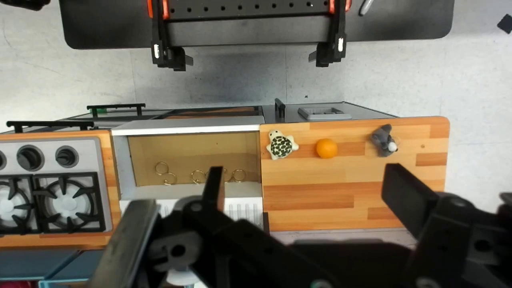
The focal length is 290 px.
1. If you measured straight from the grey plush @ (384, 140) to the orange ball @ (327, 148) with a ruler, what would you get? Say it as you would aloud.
one hundred fifteen millimetres
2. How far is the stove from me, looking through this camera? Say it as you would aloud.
six hundred fifty-eight millimetres
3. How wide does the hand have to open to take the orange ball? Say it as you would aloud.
forty-five millimetres
